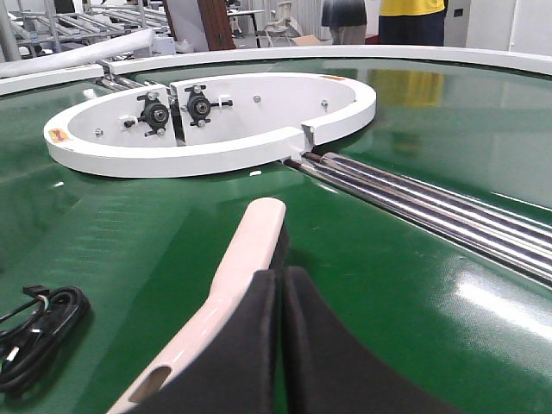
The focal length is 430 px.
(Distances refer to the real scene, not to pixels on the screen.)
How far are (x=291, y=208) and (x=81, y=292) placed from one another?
0.801ft

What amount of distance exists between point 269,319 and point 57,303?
323 mm

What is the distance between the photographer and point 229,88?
109.9 cm

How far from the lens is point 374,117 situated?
32.99 inches

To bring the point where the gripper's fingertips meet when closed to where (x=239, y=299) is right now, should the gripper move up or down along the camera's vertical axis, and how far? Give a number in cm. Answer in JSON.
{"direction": "down", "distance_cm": 3.8}

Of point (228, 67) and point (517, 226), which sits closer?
point (517, 226)

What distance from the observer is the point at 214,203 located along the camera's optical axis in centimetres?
53.7

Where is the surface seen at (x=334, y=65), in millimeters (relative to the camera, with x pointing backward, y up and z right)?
(-1391, 420, 180)

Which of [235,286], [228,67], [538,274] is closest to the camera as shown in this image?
[235,286]

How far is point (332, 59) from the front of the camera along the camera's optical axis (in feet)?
4.913

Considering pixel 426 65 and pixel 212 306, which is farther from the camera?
pixel 426 65

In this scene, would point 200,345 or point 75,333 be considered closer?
point 200,345

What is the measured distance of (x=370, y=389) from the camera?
65 mm

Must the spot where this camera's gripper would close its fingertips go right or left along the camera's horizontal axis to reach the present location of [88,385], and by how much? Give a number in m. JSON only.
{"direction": "left", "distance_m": 0.133}

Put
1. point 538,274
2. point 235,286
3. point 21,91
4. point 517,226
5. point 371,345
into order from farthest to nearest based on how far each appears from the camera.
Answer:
1. point 21,91
2. point 517,226
3. point 538,274
4. point 371,345
5. point 235,286

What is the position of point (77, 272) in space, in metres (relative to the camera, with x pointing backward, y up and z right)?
(-0.424, -0.077, -0.198)

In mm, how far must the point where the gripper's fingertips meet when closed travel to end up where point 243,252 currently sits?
218

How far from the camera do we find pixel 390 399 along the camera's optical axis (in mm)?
61

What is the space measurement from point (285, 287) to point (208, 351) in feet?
0.122

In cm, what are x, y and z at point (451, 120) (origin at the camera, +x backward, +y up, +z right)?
(-78.7, 13.6, 31.5)

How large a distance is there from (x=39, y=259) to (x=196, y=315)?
27.2 centimetres

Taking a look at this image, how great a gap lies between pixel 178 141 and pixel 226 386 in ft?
3.509

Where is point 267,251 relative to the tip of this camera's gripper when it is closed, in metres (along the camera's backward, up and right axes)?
(-0.216, -0.015, -0.009)

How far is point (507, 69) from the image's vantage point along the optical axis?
115.1 cm

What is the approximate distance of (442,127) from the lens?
0.754 meters

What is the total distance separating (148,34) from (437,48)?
1.140 m

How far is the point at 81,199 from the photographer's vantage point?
1.871 ft
